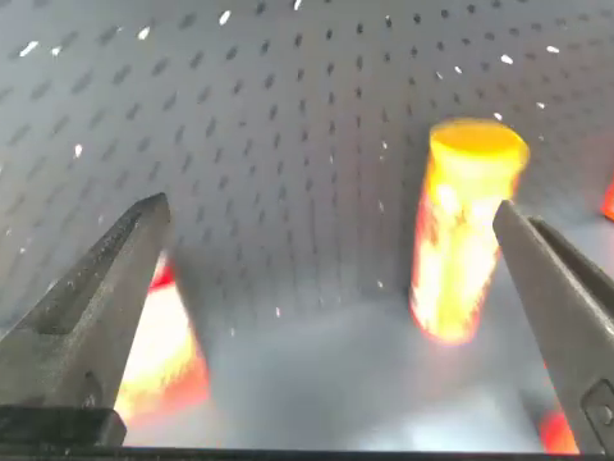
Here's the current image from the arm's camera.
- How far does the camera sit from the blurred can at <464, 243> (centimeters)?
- roughly 36.4 centimetres
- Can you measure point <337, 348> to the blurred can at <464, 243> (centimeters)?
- roughly 16.3 centimetres
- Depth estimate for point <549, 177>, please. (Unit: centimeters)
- roughly 50.0 centimetres
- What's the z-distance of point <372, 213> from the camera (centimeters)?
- roughly 43.9 centimetres
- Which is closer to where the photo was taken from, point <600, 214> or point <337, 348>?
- point <337, 348>
